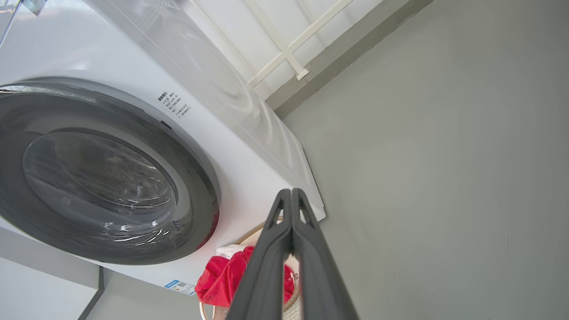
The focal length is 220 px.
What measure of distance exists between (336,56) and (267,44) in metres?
0.364

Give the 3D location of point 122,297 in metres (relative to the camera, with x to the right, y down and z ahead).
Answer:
(-0.887, 0.758, 1.174)

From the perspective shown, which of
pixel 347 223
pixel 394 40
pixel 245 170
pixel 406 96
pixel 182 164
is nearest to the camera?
pixel 182 164

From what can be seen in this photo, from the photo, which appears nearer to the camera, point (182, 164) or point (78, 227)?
point (182, 164)

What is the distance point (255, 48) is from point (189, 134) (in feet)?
3.013

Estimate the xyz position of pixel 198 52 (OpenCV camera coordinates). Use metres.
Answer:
(-0.200, -0.254, 0.512)

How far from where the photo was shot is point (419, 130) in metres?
0.581

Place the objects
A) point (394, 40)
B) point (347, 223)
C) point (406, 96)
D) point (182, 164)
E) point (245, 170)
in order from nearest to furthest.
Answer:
point (182, 164) < point (245, 170) < point (347, 223) < point (406, 96) < point (394, 40)

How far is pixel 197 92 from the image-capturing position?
0.390 m

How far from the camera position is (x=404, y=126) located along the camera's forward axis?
626 mm

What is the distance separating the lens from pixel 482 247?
353 millimetres

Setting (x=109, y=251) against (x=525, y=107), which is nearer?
(x=525, y=107)

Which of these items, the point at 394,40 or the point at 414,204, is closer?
the point at 414,204

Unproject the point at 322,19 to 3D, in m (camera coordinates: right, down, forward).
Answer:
(0.198, -0.704, 1.079)

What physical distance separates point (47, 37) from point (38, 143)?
195 millimetres

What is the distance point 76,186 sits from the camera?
488 mm

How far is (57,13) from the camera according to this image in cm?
27.8

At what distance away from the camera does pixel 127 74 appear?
334 mm

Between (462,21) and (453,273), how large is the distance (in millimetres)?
839

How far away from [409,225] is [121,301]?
147.3 cm

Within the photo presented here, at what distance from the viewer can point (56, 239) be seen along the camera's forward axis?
490 millimetres

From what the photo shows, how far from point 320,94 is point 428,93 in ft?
1.751

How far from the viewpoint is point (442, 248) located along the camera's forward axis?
0.390 m
